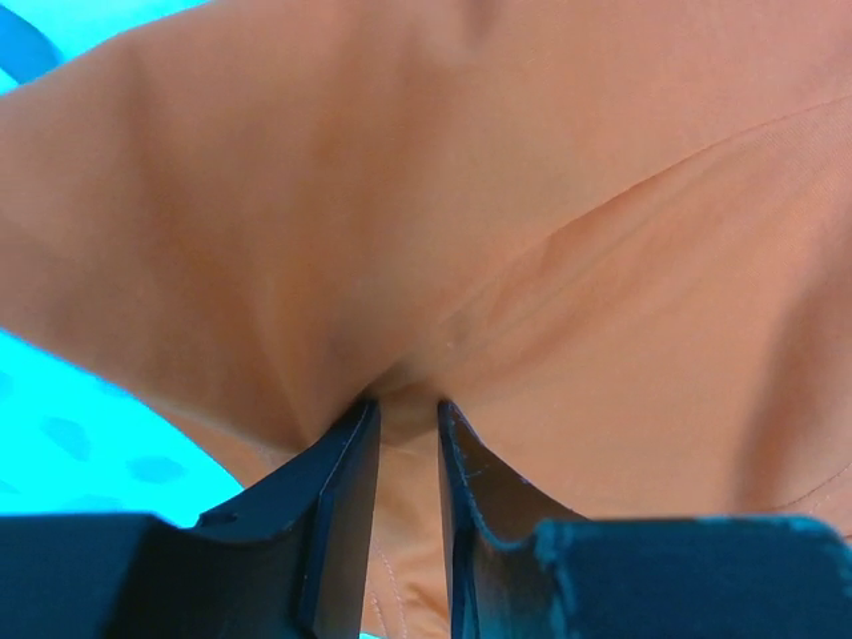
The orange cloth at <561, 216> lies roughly 3 in from the fingertips.
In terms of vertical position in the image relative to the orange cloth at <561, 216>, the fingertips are further down.
